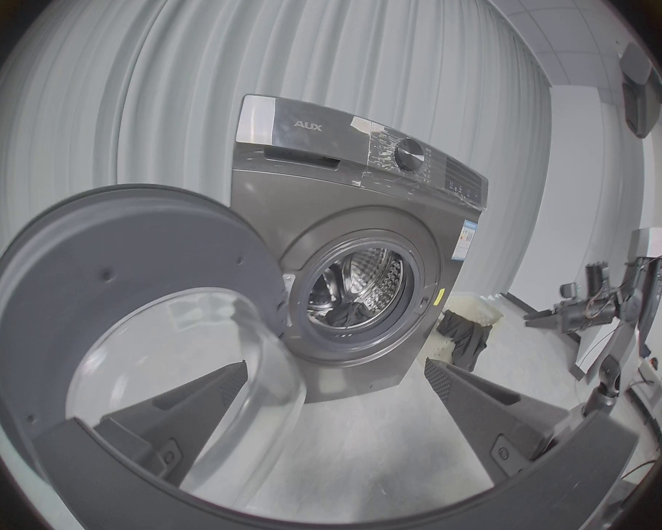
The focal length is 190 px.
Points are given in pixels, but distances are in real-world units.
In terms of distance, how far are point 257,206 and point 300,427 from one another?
2.253ft

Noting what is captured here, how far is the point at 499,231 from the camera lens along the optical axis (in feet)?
4.410

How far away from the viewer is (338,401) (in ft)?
2.083

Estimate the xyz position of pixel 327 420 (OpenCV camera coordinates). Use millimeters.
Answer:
(-12, 554, 555)

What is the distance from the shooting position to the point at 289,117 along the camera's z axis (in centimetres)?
24.3

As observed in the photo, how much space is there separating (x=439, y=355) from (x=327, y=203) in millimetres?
851

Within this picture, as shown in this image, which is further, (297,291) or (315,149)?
(297,291)

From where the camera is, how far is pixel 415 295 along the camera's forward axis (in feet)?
1.605

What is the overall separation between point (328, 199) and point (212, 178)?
25.55 inches

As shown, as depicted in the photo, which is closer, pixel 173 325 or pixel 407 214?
pixel 173 325

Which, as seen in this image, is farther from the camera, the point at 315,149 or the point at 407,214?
the point at 407,214

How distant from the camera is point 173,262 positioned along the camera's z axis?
0.120 m

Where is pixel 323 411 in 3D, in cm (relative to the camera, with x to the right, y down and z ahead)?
(-3.0, 53.8, 58.7)

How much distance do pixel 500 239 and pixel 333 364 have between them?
6.231 feet

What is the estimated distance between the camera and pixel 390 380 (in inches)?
25.94

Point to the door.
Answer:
[126,266]

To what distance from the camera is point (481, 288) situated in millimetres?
1633

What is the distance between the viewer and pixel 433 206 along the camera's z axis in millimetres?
376
